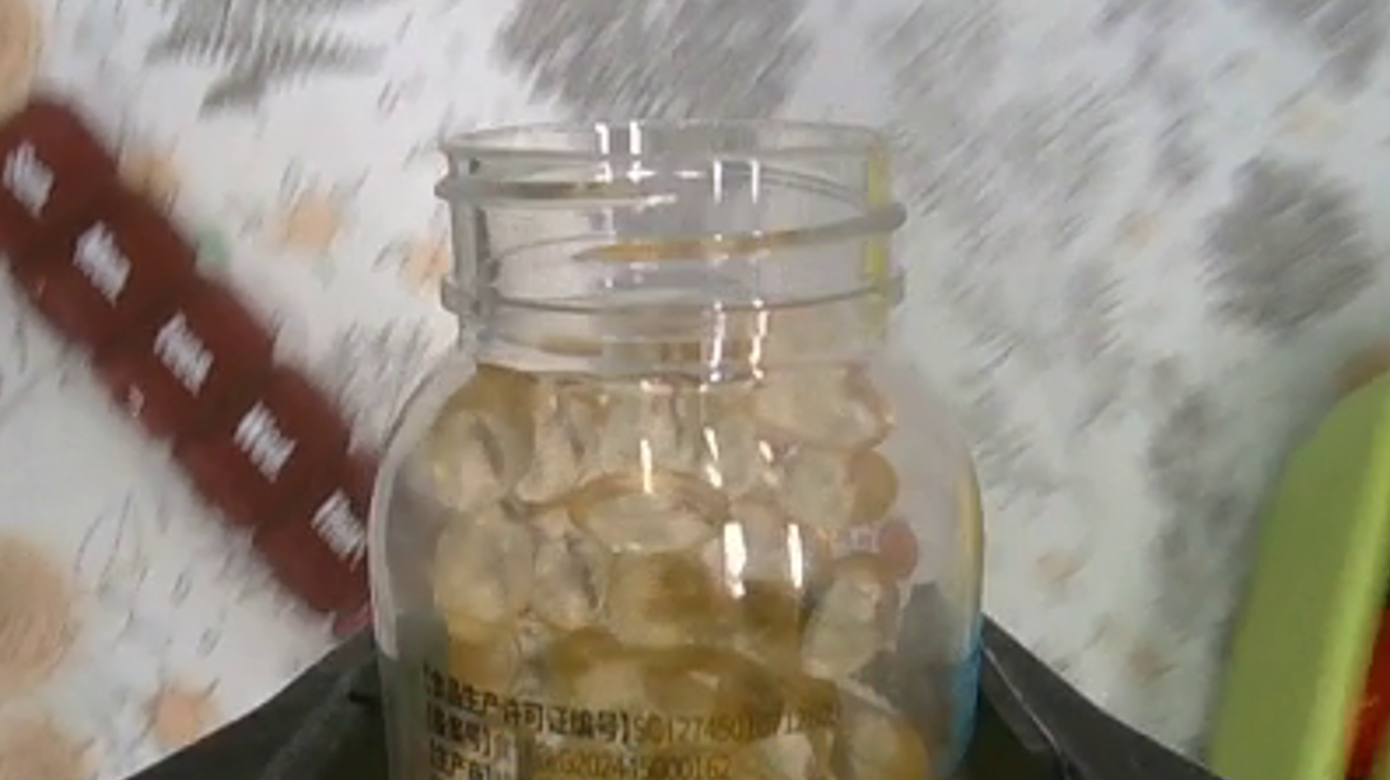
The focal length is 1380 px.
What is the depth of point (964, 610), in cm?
11.3
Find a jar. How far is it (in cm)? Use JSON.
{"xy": [680, 512], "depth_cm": 9.8}
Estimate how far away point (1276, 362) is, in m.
0.429
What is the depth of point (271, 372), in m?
0.337
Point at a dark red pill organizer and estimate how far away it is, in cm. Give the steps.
Position in the image: (36, 194)
Edge pixels: (127, 415), (247, 308)
Apparent size = √((247 - 127)² + (415 - 308)²) = 161 px
Real size ≈ 3.8 cm
Distance from the camera = focal length × real size / apparent size = 1380 × 3.8 / 161 = 32.6 cm
